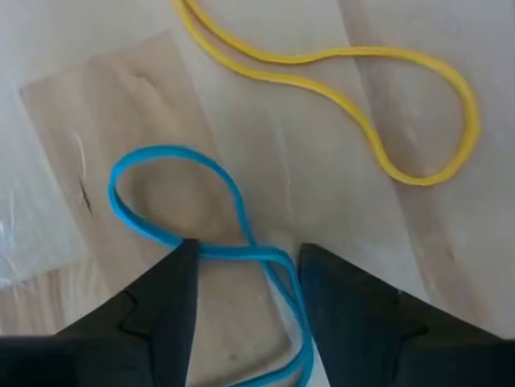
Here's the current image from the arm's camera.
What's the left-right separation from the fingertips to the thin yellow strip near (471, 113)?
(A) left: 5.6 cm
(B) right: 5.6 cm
B
